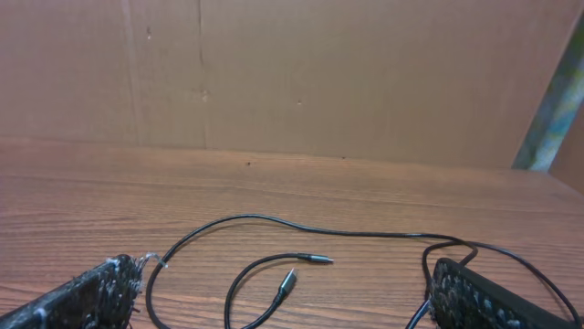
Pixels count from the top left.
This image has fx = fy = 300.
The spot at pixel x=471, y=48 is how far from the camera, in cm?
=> 54.1
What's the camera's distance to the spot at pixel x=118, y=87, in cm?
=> 59.6
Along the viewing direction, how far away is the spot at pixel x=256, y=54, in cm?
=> 56.3
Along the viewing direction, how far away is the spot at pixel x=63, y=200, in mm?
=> 441
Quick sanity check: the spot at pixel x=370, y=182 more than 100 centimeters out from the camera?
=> No
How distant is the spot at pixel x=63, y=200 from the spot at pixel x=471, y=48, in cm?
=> 73.4
